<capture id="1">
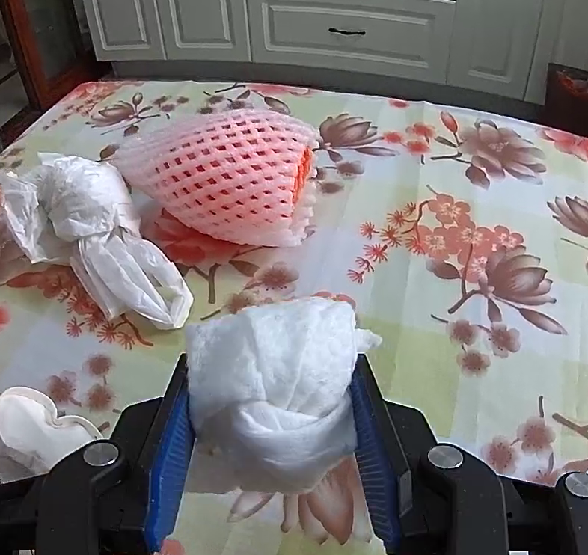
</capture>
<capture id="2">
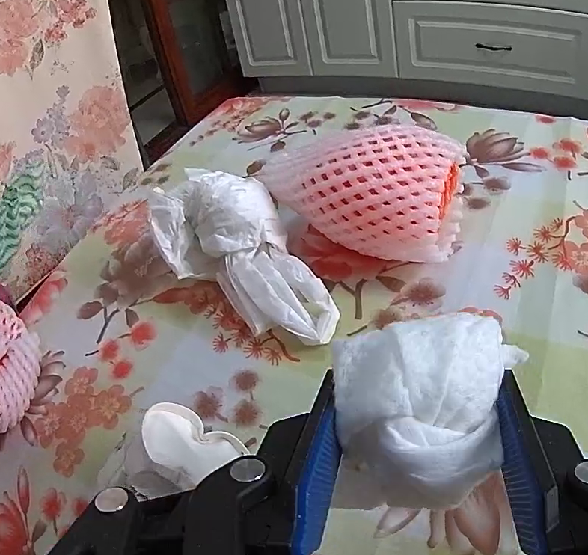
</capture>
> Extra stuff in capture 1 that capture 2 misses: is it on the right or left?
right
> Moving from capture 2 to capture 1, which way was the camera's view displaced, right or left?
right
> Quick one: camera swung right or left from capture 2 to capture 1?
right
